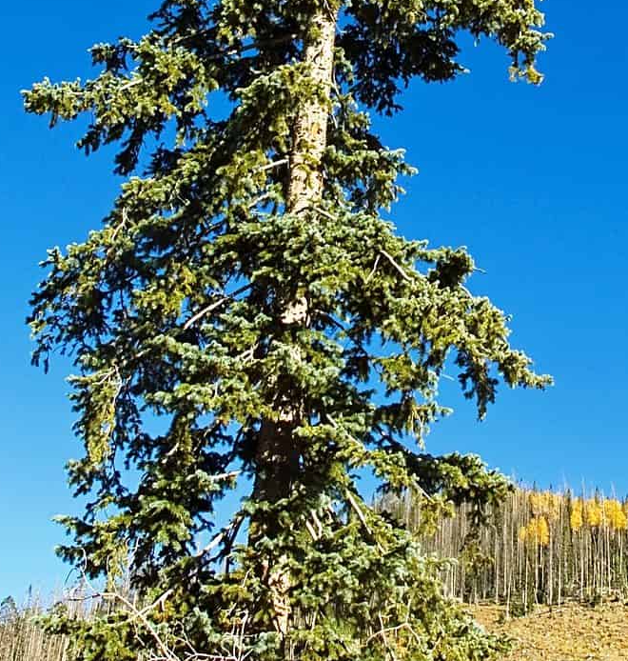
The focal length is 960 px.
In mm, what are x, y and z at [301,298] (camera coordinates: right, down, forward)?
(-84, -221, 6994)

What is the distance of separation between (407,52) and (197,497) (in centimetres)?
466

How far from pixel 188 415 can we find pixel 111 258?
63.6 inches

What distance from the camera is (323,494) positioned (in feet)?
21.3

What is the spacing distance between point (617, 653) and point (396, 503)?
54707mm

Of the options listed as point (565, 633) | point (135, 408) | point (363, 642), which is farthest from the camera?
point (565, 633)

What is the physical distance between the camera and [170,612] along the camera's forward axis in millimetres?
6200

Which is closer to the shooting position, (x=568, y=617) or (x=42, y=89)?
(x=42, y=89)

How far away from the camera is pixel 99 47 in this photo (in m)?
8.36

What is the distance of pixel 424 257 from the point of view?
713cm

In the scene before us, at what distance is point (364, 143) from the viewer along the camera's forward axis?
8920mm

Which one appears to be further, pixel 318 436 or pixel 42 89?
pixel 42 89

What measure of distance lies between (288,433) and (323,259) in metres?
1.29

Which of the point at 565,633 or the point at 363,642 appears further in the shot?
the point at 565,633

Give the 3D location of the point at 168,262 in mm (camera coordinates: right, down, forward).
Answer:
(-1066, -493, 7337)

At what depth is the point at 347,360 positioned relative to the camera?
7.54m

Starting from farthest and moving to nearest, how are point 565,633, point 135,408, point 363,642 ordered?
1. point 565,633
2. point 135,408
3. point 363,642

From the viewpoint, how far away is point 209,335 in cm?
673

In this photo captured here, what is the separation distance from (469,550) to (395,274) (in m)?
2.07

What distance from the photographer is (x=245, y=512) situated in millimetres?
6421

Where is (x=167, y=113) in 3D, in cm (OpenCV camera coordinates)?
(-116, -174, 808)

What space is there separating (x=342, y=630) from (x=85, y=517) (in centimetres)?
184

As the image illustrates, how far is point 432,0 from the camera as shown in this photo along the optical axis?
815 cm
